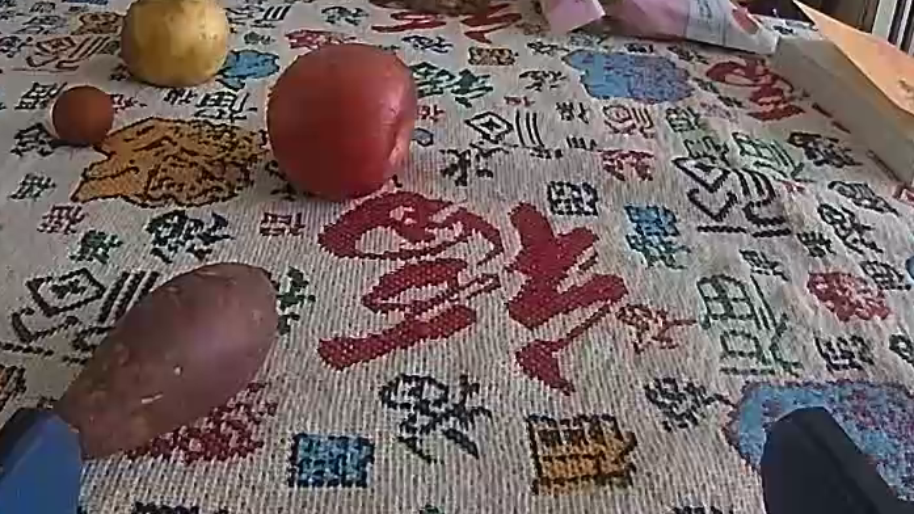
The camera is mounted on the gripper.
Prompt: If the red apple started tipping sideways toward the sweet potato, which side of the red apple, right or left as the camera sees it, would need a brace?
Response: left

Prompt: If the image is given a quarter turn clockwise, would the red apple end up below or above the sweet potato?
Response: below

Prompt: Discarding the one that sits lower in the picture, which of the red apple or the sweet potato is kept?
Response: the red apple

